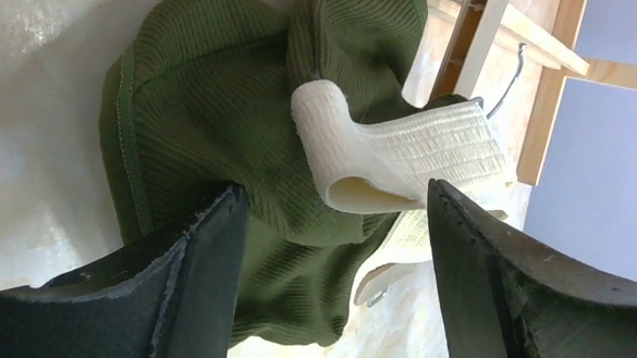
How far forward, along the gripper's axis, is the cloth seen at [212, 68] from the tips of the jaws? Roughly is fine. About 3 cm.
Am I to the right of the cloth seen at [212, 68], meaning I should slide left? Yes.
